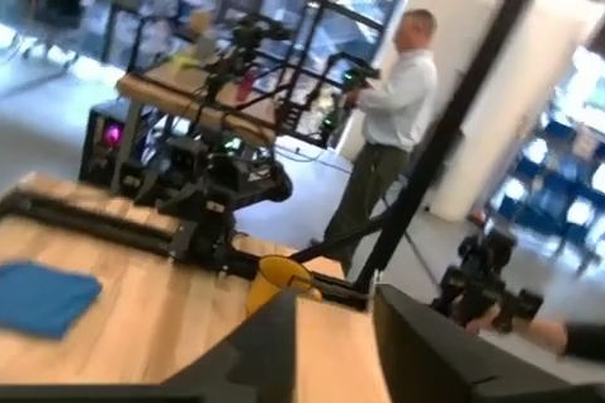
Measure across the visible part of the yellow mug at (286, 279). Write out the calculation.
Actual span ~ 11.8 cm
Edge pixels: (251, 287), (311, 274)
Span in the image = sqrt((311 - 251)**2 + (287 - 274)**2) = 61 px
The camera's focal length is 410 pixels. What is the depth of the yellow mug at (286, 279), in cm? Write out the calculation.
Distance from the camera = focal length * actual span / span in the image = 410 * 11.8 / 61 = 79.3 cm
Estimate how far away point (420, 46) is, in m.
2.267
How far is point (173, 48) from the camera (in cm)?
332.0
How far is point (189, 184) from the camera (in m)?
0.651
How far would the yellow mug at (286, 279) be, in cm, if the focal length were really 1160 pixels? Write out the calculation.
Distance from the camera = focal length * actual span / span in the image = 1160 * 11.8 / 61 = 224.4 cm
